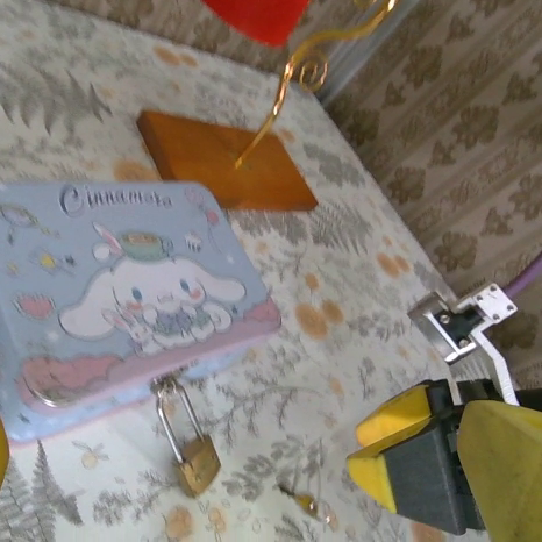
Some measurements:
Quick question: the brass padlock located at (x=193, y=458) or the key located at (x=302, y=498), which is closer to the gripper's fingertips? brass padlock
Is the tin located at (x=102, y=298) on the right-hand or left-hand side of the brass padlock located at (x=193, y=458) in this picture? left
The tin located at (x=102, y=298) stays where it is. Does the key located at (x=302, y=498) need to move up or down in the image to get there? up
